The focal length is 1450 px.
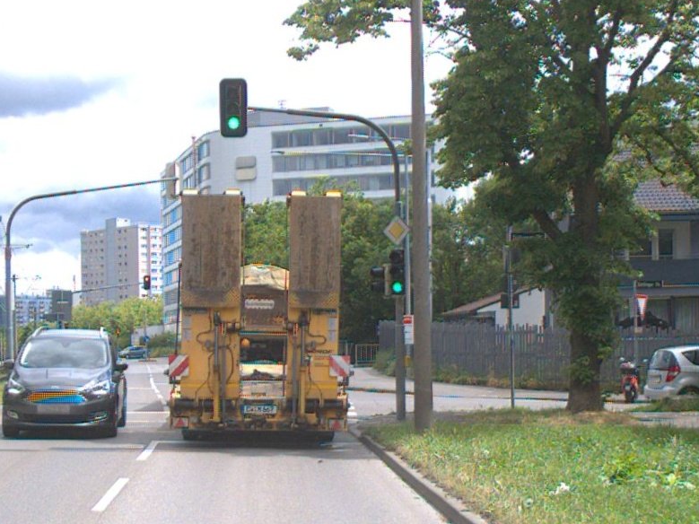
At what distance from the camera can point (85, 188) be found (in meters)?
42.4

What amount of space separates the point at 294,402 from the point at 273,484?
4527 mm

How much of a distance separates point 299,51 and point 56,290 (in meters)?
52.2

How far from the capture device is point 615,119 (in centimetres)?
2478

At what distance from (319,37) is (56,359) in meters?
7.07

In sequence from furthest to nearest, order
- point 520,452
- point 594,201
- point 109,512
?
point 594,201 → point 520,452 → point 109,512

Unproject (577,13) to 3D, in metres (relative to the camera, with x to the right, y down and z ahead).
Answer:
(3.55, -3.68, 23.07)

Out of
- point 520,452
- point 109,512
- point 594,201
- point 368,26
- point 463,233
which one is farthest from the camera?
point 463,233

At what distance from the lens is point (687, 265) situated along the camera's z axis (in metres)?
56.0

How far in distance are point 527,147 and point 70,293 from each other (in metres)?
50.0

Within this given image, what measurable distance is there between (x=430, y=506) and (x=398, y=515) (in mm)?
811

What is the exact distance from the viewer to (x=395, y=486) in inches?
609

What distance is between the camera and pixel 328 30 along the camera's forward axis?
22.4 metres

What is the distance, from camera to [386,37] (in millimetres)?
22494

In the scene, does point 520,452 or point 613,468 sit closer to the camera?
point 613,468

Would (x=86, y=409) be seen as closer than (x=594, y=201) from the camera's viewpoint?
Yes

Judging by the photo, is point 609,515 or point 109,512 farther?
point 109,512

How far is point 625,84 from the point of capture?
24.9 m

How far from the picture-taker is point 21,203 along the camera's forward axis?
4233 cm

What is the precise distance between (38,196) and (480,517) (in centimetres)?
3225

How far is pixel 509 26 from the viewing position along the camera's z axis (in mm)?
23557

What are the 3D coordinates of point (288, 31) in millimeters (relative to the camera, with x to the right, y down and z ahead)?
(-1005, -3559, 23745)

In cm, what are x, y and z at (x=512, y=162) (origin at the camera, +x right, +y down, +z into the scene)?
(288, -167, 2595)
